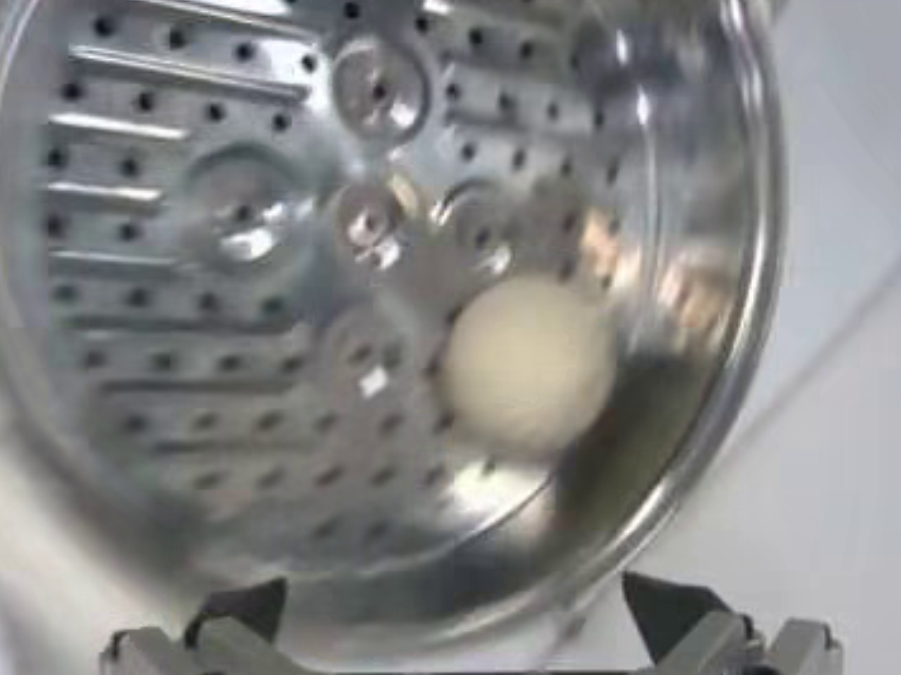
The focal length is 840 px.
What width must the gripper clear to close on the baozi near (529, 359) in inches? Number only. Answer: 2.7
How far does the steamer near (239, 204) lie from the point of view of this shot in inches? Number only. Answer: 12.4
